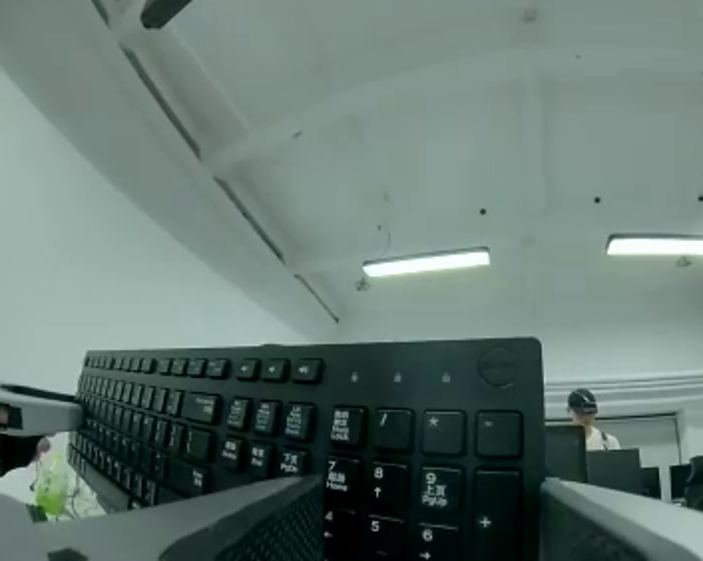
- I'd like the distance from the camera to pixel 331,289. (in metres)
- 4.41m
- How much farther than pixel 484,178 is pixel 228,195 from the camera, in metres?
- 0.77m
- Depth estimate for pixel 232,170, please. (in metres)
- 3.15m
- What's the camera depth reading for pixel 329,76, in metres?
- 2.18m
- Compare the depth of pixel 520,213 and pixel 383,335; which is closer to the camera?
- Pixel 520,213
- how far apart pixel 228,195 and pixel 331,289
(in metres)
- 1.85m
